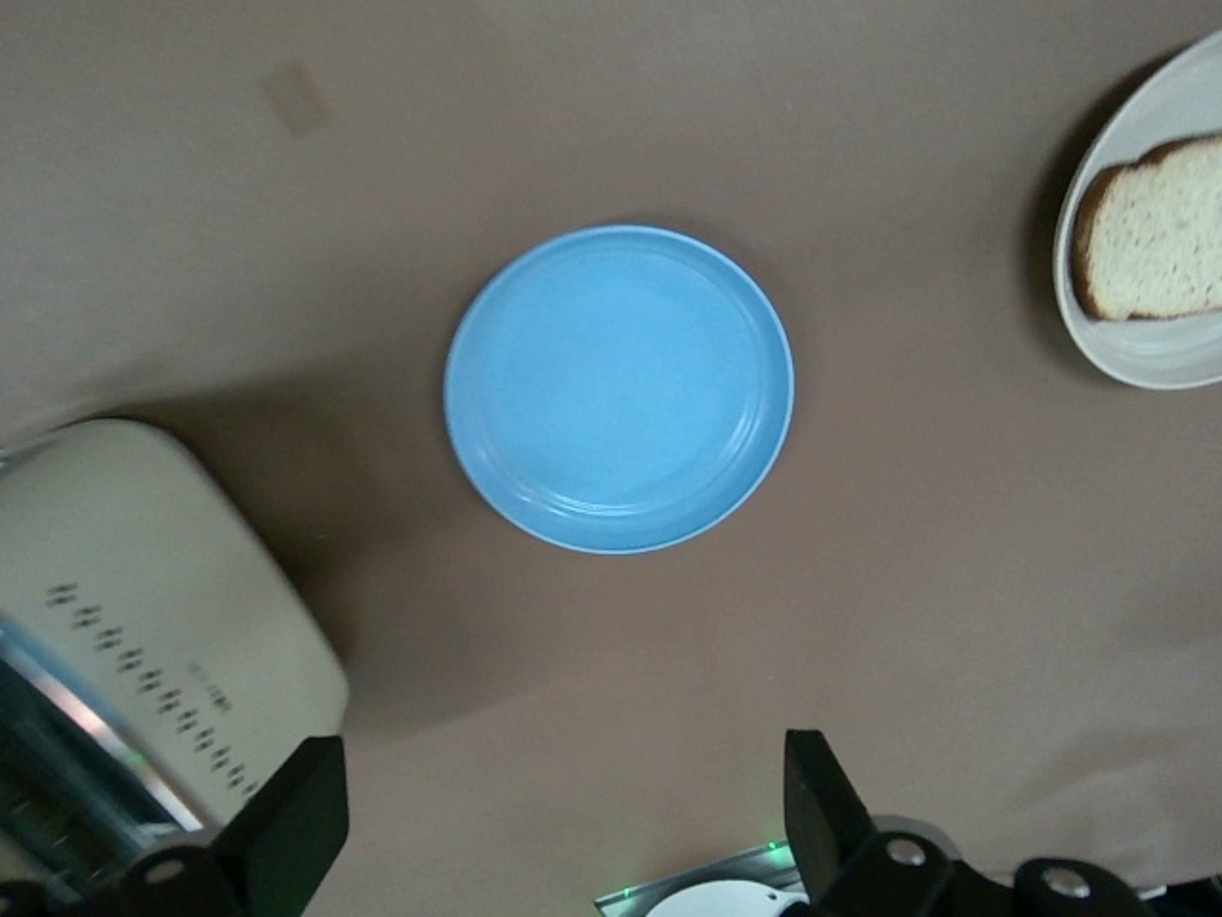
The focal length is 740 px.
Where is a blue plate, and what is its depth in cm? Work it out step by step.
Location: (621, 388)
Opposite edges: (443, 389), (793, 389)
Apparent span = 793 − 443 = 350 px
True span ≈ 20.1 cm
Distance from the camera = focal length × true span / apparent span = 740 × 20.1 / 350 = 42.5 cm
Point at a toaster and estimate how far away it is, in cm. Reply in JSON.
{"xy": [134, 633], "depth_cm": 33.1}
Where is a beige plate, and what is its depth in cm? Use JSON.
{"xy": [1127, 352], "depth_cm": 45.0}
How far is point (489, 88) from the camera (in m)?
0.37
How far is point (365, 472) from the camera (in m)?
0.45
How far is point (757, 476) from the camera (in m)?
0.46
